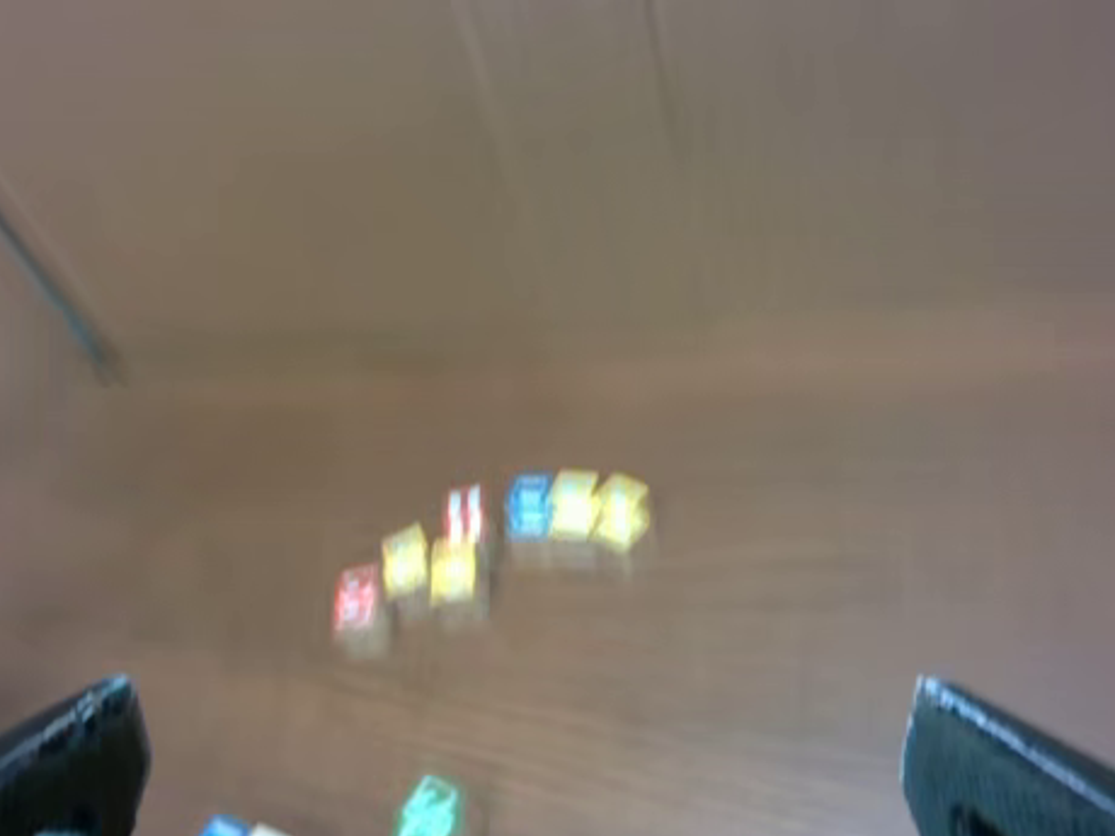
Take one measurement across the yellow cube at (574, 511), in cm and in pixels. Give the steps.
Real size ≈ 4.6 cm
Edges: (574, 471), (574, 539)
Size in pixels = 539 − 471 = 68 px
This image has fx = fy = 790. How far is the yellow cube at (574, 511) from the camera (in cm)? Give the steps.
Depth = focal length × real size ÷ size in pixels = 790 × 4.6 ÷ 68 = 53.4 cm
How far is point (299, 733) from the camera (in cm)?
48.4
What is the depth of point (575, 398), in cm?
65.3
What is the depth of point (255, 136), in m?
0.696
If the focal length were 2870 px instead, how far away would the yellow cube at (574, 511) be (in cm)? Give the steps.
Depth = focal length × real size ÷ size in pixels = 2870 × 4.6 ÷ 68 = 194.1 cm
